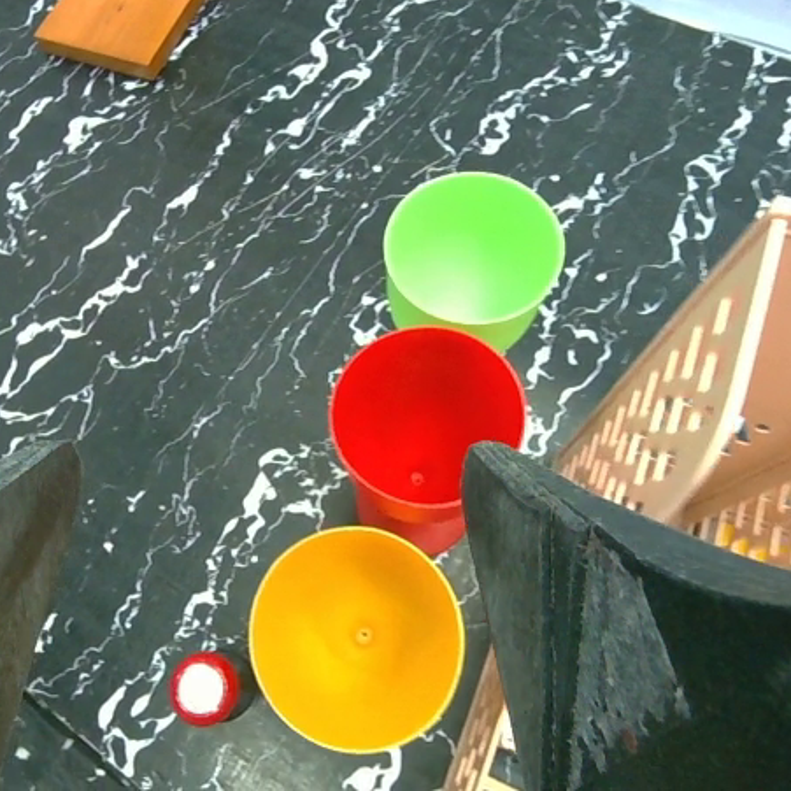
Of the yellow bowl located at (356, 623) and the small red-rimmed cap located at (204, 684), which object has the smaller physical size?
the small red-rimmed cap
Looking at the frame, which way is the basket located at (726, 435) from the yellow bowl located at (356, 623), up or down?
up
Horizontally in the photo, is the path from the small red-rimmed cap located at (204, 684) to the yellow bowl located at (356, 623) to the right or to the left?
right
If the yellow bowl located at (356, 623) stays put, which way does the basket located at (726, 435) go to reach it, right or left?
left
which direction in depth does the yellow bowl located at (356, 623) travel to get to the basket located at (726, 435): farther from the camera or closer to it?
closer
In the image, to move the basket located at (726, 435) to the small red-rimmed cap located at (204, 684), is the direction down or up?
down
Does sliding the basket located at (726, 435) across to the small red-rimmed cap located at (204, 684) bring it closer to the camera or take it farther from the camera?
farther
